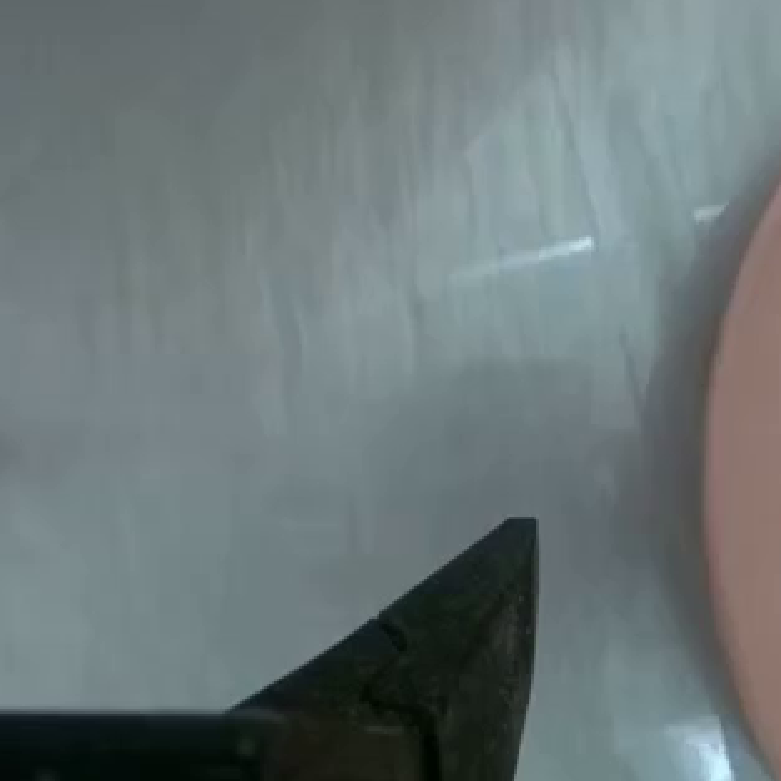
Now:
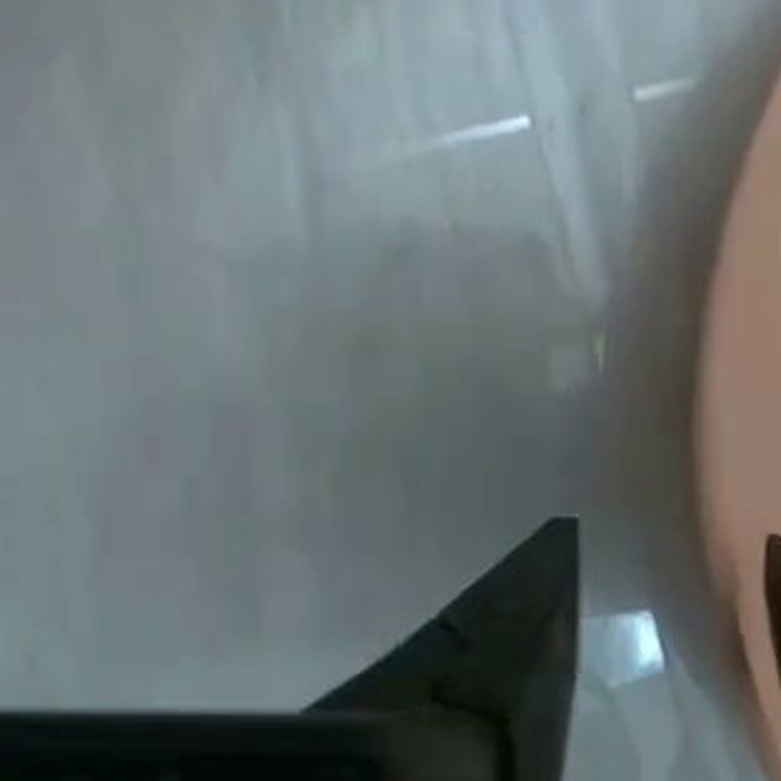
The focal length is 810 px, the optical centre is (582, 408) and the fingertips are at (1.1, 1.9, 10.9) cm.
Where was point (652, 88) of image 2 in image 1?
[700, 212]
